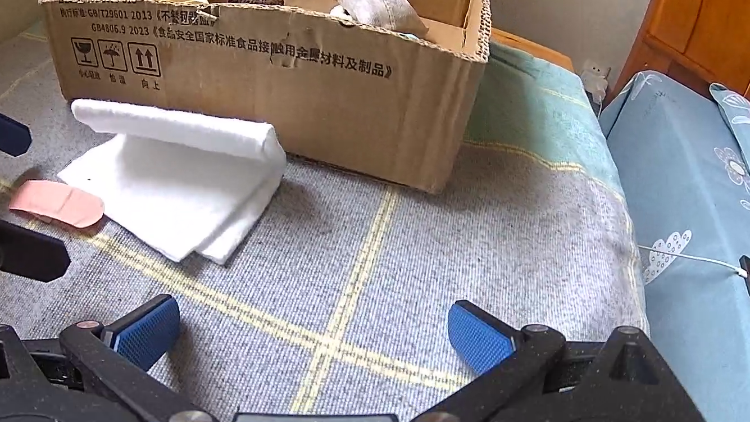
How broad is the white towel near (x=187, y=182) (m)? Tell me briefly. The breadth of the white towel near (x=187, y=182) is about 0.059m.
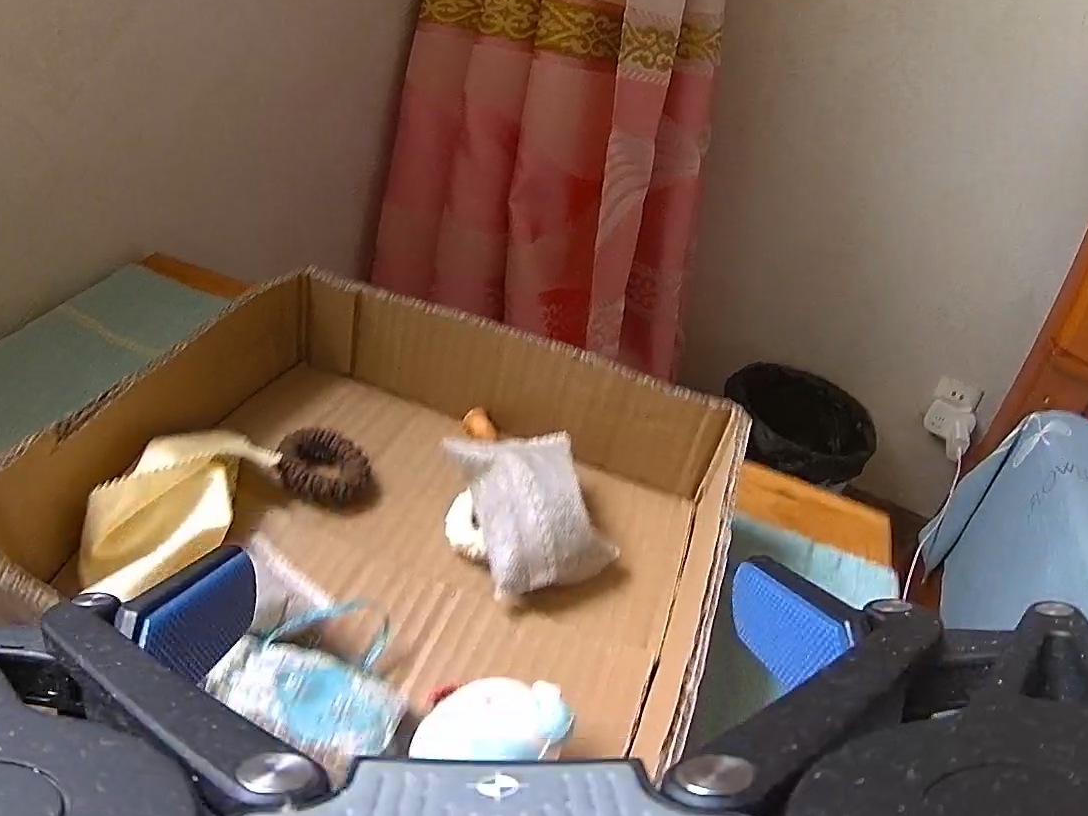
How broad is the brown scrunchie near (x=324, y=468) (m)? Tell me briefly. The breadth of the brown scrunchie near (x=324, y=468) is about 0.043m.
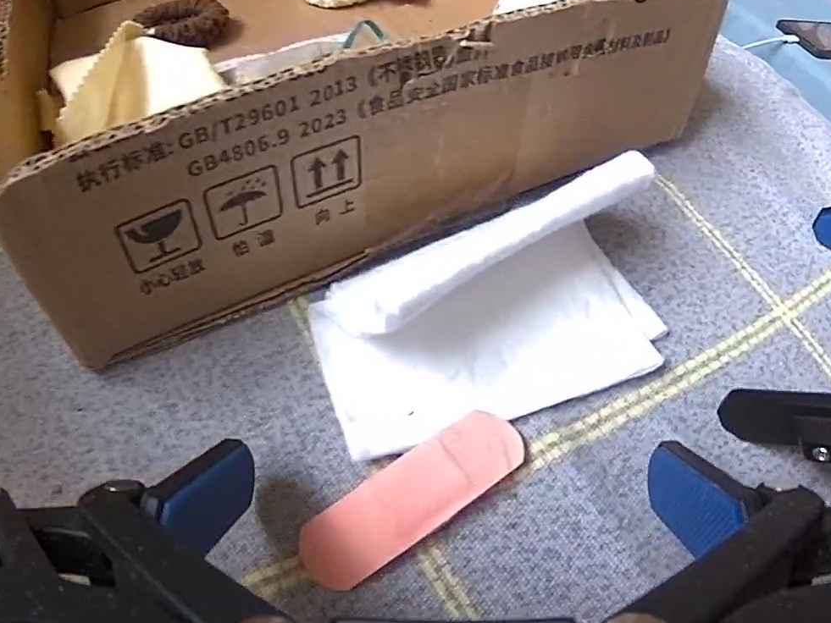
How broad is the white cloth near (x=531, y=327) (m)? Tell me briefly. The breadth of the white cloth near (x=531, y=327) is about 0.053m.
